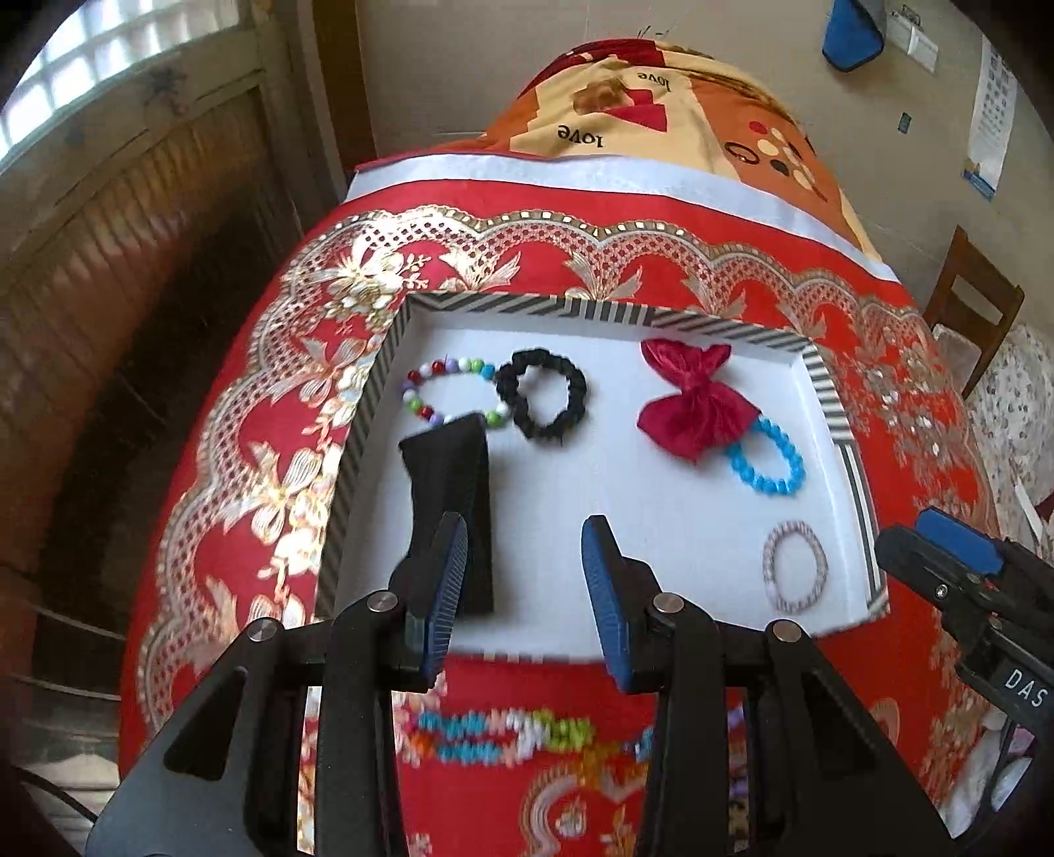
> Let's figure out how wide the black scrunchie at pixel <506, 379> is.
around 5.9 cm
